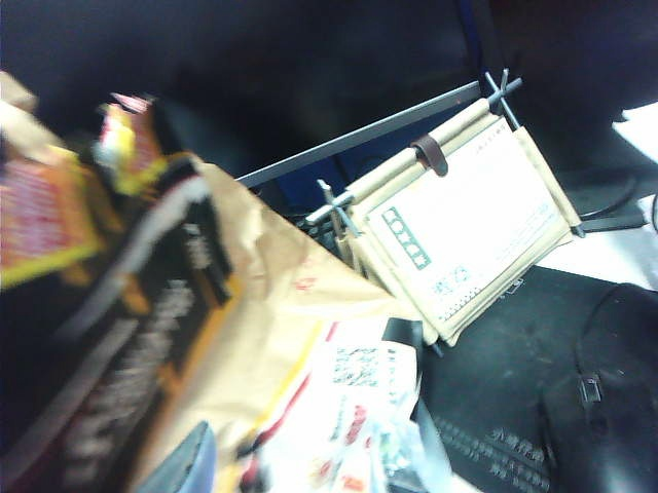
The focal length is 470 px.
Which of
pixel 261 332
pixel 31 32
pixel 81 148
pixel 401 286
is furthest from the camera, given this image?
pixel 31 32

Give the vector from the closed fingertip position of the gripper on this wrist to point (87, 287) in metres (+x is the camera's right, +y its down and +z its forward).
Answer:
(-0.097, -0.019, 0.107)

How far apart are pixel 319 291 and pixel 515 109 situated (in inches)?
10.37

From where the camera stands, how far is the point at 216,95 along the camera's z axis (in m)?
0.502

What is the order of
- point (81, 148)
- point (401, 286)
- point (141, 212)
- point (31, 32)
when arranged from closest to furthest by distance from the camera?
point (81, 148) < point (141, 212) < point (401, 286) < point (31, 32)

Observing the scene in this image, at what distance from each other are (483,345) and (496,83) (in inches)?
9.73

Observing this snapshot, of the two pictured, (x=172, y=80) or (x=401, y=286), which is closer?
(x=401, y=286)

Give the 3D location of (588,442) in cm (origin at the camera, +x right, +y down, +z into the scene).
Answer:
(13.9, 10.8, 25.6)

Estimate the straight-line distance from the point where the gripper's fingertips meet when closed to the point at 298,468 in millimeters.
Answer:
187

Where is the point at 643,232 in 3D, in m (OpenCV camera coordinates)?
(0.277, -0.011, 0.422)

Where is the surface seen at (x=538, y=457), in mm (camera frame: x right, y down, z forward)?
(129, 135, 298)

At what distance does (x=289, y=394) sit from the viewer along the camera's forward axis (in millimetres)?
289

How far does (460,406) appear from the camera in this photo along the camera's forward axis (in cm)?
35.1

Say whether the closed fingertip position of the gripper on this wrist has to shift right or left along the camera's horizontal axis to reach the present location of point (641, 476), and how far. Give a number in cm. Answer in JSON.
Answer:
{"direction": "right", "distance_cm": 16.3}

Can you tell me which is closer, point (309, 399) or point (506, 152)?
point (309, 399)

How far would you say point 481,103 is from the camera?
428 mm

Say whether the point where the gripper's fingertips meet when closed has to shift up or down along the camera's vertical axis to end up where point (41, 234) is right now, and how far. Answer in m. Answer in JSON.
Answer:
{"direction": "up", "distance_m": 0.041}

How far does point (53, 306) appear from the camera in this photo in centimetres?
18.5

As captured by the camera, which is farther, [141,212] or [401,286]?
[401,286]

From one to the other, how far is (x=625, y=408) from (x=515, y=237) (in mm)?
187

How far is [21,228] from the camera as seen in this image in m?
0.174

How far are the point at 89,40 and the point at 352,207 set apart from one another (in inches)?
12.73

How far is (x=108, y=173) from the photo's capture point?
0.716 feet

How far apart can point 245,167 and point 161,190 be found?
0.967 feet

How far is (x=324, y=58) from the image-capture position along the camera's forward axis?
481mm

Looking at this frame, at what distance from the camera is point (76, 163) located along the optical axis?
0.660 feet

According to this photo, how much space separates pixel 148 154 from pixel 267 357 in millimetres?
154
